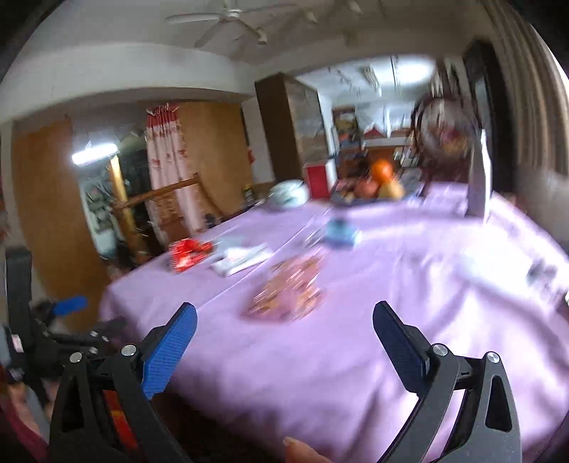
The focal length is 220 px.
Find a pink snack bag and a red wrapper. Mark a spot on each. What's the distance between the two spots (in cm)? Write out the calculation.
Pink snack bag: pixel (288, 292), depth: about 25.2 cm
Red wrapper: pixel (187, 254), depth: about 44.7 cm
Gap in the image plane: about 22.2 cm
Depth gap = 44.7 - 25.2 = 19.5 cm
Distance = sqrt(gap in the image plane^2 + depth gap^2) = sqrt(22.2^2 + 19.5^2) = 29.5 cm
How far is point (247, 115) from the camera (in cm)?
255.7
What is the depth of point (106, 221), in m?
3.33
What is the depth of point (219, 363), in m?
0.18
